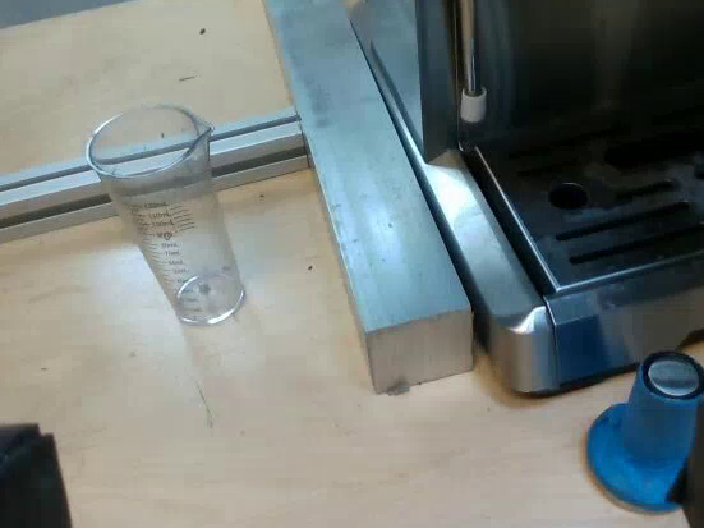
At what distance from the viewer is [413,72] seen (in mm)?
413

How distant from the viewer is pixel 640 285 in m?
0.34

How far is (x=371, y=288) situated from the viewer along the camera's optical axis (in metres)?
0.37

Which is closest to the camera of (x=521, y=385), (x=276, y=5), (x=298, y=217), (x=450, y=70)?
(x=521, y=385)

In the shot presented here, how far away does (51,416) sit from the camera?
1.325ft

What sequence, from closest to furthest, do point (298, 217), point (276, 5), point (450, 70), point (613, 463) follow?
1. point (613, 463)
2. point (450, 70)
3. point (298, 217)
4. point (276, 5)

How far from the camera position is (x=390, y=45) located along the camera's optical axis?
45.5cm

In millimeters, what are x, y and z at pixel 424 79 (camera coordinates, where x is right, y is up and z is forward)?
(36, 92, 391)

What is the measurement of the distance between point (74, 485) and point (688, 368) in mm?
281

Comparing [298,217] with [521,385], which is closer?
[521,385]

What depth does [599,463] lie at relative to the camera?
1.086ft

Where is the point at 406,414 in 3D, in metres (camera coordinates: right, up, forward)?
(0.027, -0.074, 0.375)

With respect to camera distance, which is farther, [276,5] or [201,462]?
[276,5]

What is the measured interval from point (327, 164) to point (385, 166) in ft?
0.11

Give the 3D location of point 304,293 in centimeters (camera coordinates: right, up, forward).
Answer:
(-2.7, -1.7, 43.9)

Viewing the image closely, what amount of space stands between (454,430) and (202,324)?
0.15 meters

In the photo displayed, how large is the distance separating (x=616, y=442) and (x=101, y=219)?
34.4 cm

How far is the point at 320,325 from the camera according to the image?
42.1 centimetres

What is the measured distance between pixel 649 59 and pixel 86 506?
0.36m

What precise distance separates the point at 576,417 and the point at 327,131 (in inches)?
8.37

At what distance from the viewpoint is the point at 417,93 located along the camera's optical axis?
419 mm

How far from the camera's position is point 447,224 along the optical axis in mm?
390

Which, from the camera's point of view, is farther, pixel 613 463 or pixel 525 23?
pixel 525 23
